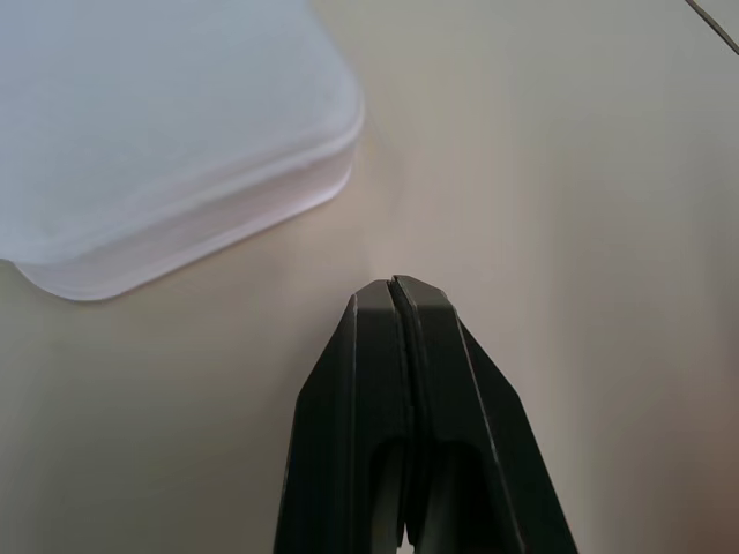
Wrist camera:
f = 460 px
lens-to-point at (164, 241) distance (mm)	94
depth reading for the point at (359, 317) (mm)	70
the point at (246, 169) depth value (mm)	96
